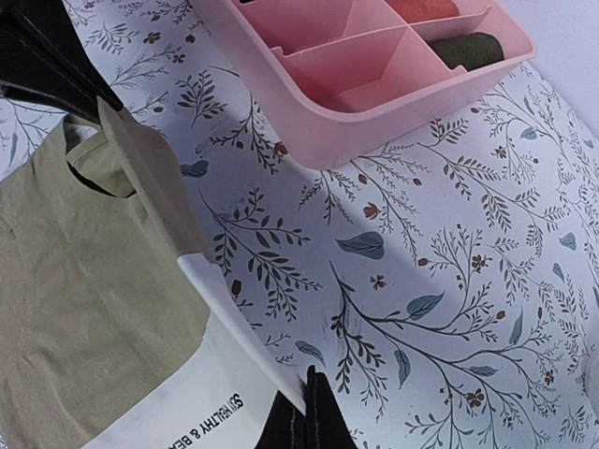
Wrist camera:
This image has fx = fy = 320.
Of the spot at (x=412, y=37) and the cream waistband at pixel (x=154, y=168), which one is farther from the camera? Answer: the spot at (x=412, y=37)
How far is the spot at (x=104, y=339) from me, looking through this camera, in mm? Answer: Its depth is about 168mm.
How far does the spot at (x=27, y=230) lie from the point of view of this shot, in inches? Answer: Approximately 7.2in.
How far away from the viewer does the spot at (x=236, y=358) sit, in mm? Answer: I'd estimate 182mm.
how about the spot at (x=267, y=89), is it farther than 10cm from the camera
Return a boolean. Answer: true
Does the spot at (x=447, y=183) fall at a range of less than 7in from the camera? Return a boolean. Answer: false
